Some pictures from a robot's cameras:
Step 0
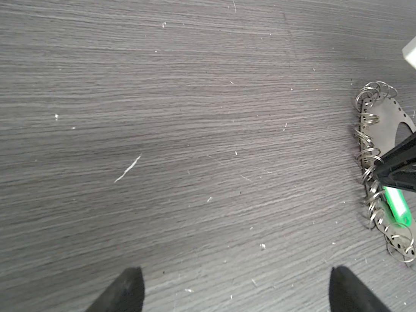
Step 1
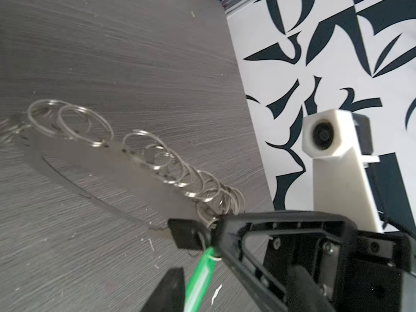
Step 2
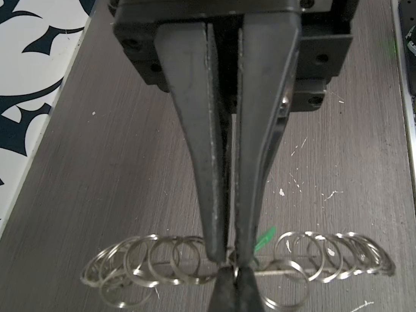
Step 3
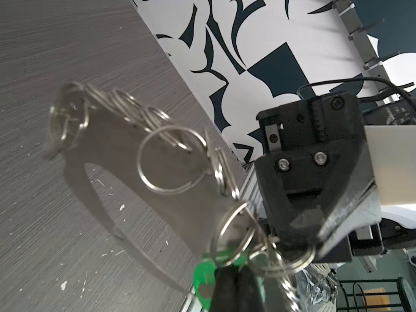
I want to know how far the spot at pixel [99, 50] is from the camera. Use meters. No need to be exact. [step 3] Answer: The depth is 0.58 m.
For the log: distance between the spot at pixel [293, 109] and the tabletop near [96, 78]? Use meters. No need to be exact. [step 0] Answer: Close to 0.17 m.
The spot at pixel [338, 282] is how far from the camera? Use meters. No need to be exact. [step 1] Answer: 0.14 m, roughly.
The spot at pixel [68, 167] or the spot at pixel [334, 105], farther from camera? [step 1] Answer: The farther one is the spot at pixel [334, 105].
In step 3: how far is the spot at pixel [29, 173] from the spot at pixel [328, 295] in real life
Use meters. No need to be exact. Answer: About 0.94 m.
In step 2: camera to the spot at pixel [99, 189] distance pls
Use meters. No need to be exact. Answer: The spot at pixel [99, 189] sits about 0.51 m away.
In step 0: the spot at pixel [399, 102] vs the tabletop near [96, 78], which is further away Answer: Probably the spot at pixel [399, 102].
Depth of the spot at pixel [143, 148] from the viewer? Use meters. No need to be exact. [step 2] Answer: Estimated at 0.51 m.
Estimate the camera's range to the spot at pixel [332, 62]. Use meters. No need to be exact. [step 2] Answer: Estimated at 0.11 m.
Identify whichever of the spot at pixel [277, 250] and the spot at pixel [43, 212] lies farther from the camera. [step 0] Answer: The more distant is the spot at pixel [277, 250].
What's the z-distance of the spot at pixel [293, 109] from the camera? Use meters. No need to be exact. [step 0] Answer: Its depth is about 0.24 m.
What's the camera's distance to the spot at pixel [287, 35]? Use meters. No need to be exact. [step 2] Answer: The spot at pixel [287, 35] sits about 0.08 m away.
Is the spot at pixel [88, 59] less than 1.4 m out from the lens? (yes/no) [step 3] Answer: Yes
